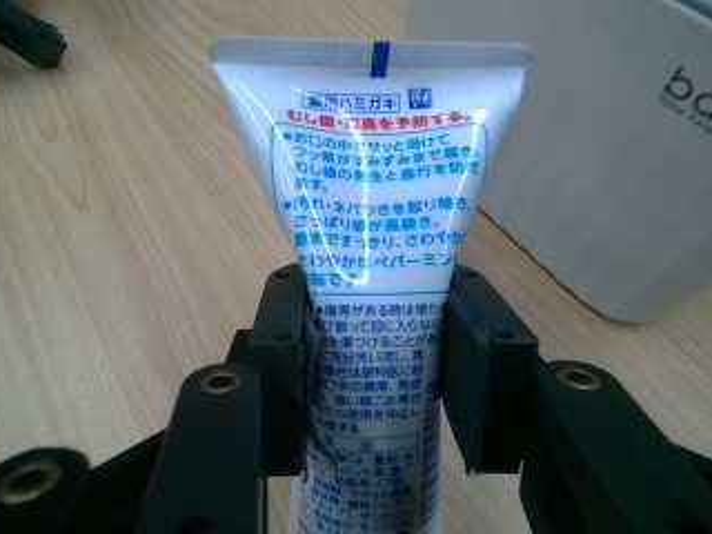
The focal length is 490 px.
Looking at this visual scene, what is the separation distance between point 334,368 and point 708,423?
157 millimetres

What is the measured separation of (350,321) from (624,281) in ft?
0.405

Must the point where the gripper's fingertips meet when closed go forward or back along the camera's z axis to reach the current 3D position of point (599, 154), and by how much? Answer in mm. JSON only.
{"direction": "forward", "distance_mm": 31}

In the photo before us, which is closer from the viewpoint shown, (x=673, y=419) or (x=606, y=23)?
(x=606, y=23)

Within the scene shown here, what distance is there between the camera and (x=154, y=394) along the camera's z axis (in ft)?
0.564

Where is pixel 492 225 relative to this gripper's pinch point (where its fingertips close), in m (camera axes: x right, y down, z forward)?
(0.055, -0.024, 0.098)

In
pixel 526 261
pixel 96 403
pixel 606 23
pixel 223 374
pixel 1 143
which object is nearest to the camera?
pixel 223 374

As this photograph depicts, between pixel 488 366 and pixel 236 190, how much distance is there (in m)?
0.170

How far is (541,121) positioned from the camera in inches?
6.08

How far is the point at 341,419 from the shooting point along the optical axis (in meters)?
0.088

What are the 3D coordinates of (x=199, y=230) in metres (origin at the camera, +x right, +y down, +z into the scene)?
(-0.068, -0.016, 0.206)

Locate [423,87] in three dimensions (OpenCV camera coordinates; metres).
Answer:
(0.011, -0.029, 0.079)

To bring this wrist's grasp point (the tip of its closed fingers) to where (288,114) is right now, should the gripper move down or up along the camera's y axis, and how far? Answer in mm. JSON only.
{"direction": "up", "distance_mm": 32}

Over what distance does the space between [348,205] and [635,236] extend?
11.2 cm

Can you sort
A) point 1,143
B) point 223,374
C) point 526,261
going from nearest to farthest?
point 223,374 < point 526,261 < point 1,143

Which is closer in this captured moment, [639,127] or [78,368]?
[639,127]

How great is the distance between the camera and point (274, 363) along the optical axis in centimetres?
7.1

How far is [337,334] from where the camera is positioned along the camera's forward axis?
0.085m

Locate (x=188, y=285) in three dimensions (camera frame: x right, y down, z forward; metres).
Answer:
(-0.068, 0.008, 0.193)

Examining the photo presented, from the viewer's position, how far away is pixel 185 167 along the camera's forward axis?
8.77 inches

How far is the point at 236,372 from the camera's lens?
0.068 metres

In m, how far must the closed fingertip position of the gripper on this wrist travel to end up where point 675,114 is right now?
0.085

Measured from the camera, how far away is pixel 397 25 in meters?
0.277

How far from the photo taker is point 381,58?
78mm

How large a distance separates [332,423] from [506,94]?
0.065m

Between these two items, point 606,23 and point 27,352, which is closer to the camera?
point 606,23

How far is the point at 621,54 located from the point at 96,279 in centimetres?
19.5
